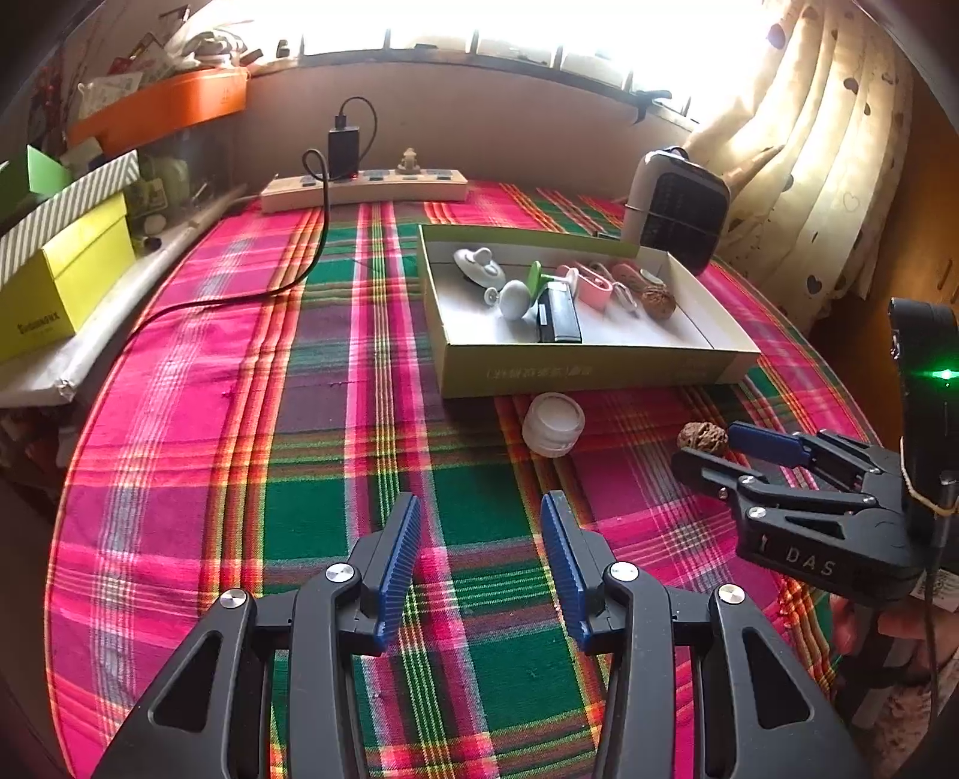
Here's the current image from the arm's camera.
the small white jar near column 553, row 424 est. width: 2.7 cm
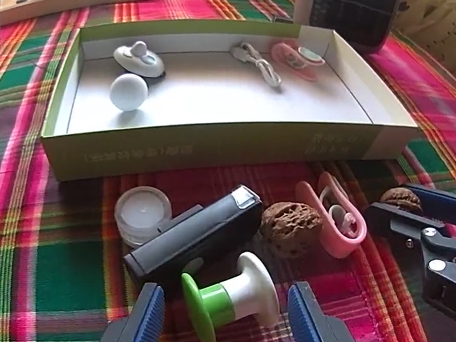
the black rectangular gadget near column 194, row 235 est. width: 2.3 cm
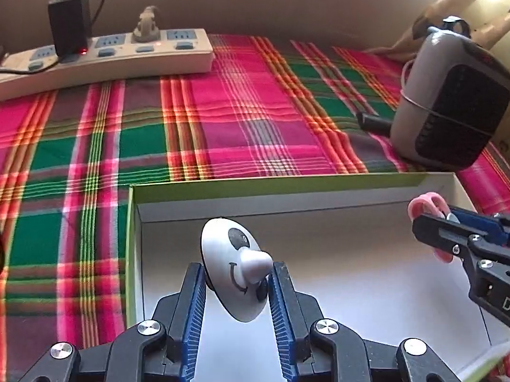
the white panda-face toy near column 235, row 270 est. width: 2.4 cm
